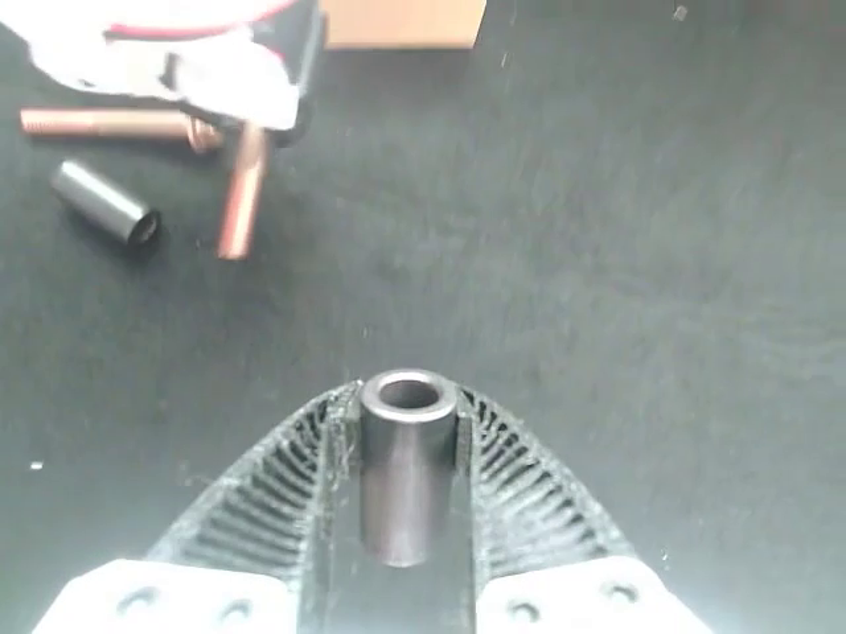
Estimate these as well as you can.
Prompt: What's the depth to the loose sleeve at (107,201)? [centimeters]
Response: 21.7

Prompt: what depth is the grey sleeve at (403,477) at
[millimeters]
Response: 121

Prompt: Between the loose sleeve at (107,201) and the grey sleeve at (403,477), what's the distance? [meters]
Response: 0.166

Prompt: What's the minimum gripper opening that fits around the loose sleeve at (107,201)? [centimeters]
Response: 1.7

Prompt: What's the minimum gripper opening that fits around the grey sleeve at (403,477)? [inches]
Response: 0.8

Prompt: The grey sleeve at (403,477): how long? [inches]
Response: 1.7

